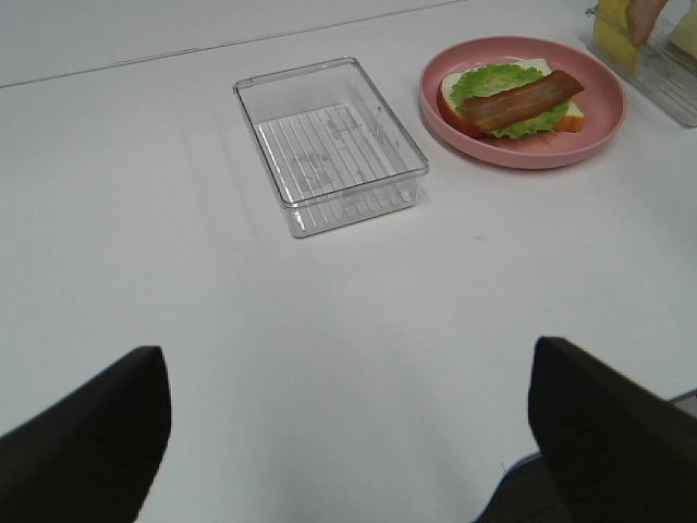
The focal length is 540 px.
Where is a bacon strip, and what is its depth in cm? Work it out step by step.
Position in the image: (490, 113)
Opposite edges: (468, 118), (579, 83)
Span in pixels = √((579 − 468)² + (118 − 83)²) = 116 px
True span ≈ 12.3 cm
Distance = focal length × true span ÷ span in pixels = 540 × 12.3 ÷ 116 = 57.3 cm
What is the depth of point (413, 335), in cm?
40.8
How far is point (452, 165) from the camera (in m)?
0.53
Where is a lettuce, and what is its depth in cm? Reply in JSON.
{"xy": [487, 81], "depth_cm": 57.8}
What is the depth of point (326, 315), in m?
0.42
